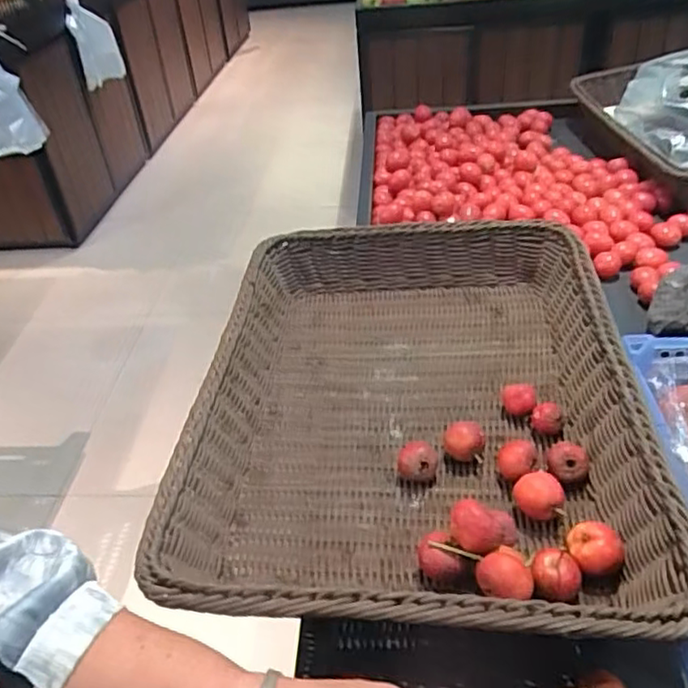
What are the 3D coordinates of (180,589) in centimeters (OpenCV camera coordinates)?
(-10.2, 15.4, 39.5)

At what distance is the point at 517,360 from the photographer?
0.684 metres

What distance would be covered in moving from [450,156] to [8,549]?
3.597 feet

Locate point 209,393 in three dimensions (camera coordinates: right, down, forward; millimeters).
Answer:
(-119, 44, 556)

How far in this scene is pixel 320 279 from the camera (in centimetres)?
81.0

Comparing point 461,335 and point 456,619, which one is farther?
point 461,335

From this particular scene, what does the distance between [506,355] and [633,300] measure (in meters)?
0.280

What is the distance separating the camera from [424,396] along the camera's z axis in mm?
648

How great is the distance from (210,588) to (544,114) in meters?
1.439

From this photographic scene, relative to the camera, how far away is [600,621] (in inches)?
14.59

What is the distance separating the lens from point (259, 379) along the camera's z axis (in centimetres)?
64.7

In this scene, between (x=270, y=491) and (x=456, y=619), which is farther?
(x=270, y=491)

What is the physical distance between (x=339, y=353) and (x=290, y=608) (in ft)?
1.205

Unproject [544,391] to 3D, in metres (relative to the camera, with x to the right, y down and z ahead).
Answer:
(0.203, 0.048, 0.644)

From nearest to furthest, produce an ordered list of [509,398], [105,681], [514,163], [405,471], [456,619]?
[105,681]
[456,619]
[405,471]
[509,398]
[514,163]

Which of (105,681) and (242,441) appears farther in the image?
(242,441)

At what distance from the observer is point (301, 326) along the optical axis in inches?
29.94

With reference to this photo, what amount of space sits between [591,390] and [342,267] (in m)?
0.348

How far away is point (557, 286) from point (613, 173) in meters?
0.538

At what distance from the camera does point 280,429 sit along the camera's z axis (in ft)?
2.016

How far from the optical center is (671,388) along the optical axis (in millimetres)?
571

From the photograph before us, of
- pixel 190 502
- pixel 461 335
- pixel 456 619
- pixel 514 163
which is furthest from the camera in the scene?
pixel 514 163

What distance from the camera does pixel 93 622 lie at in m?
0.323
